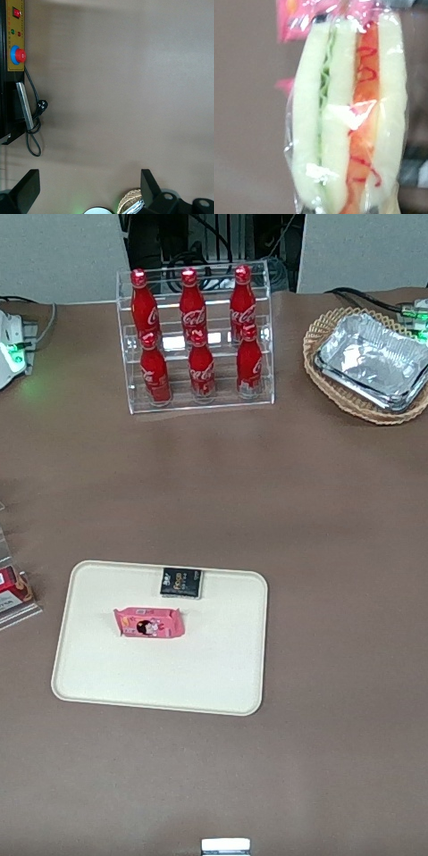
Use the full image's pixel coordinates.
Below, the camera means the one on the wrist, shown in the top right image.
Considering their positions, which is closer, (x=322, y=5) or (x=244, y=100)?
(x=322, y=5)

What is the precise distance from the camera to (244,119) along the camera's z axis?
547mm

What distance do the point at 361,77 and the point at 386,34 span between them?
0.086ft

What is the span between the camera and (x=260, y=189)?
57.0 cm

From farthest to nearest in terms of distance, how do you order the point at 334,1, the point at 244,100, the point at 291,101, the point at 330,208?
the point at 244,100, the point at 334,1, the point at 291,101, the point at 330,208

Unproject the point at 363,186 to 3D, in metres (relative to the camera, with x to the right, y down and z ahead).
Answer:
(0.016, 0.030, 0.140)

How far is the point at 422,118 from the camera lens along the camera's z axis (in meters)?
0.474

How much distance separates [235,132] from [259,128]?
0.038 metres

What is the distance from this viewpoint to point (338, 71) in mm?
159

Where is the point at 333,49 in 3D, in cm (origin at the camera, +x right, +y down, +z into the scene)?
(0.6, -2.6, 16.3)

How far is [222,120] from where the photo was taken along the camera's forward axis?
1.829 feet

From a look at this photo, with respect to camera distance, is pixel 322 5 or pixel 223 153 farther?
pixel 223 153

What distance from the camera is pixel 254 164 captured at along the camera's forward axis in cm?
56.1

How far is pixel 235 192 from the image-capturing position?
0.583 m

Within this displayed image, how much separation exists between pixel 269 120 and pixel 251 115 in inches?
1.10

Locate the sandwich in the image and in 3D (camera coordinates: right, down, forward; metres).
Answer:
(349,131), at (0.011, 0.010, 0.147)

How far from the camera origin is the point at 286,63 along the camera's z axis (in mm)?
507

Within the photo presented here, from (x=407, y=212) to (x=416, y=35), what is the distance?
0.213 meters
